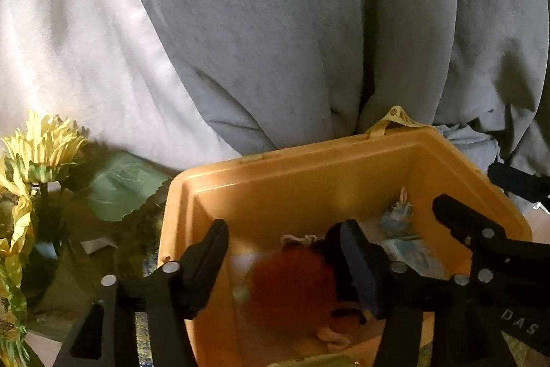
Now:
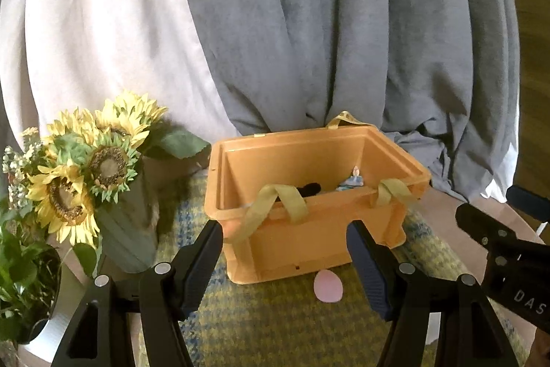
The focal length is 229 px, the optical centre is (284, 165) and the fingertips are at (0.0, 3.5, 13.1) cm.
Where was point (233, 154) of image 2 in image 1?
[207, 195]
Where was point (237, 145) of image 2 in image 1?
[214, 180]
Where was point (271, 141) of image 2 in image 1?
[273, 167]
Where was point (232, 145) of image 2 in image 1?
[204, 180]
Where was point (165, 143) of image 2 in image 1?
[95, 190]
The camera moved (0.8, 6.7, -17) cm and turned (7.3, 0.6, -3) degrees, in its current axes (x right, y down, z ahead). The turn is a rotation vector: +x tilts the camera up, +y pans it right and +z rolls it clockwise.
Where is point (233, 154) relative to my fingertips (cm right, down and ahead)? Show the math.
In image 1: (207, 195)
Lens distortion: small
With the camera's turn undone = (207, 195) rotated by (-7.3, -0.6, 3) degrees = (200, 221)
Shift in y = 221 - 154 = 67 px
Pixels from centre = 221 - 165 = 56 px
Depth = (focal length · move down - pixels from centre · move ahead) / shift = (229 · 6.7 - 56 · (-17)) / 67 = (1534.3 - (-952)) / 67 = 2486.3 / 67 = 37.1 cm
Right of the camera ≈ -8.4 cm
Down from the camera ≈ -1.8 cm
Offset = (right, down, depth) - fingertips = (-8.4, -1.8, 37.1) - (0.0, 3.5, 13.1) = (-8.4, -5.3, 24.0) cm
If I closed now, would that point be between the fingertips? no
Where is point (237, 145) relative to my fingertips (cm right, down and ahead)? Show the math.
In image 1: (214, 180)
Lens distortion: small
With the camera's turn undone = (214, 180) rotated by (-7.3, -0.6, 3) degrees = (209, 206)
Shift in y = 206 - 145 = 61 px
Pixels from centre = 206 - 165 = 41 px
Depth = (focal length · move down - pixels from centre · move ahead) / shift = (229 · 6.7 - 41 · (-17)) / 61 = (1534.3 - (-697)) / 61 = 2231.3 / 61 = 36.6 cm
Right of the camera ≈ -7.7 cm
Down from the camera ≈ -3.2 cm
Offset = (right, down, depth) - fingertips = (-7.7, -3.2, 36.6) - (0.0, 3.5, 13.1) = (-7.7, -6.7, 23.5) cm
If I closed now, would that point be between the fingertips? no
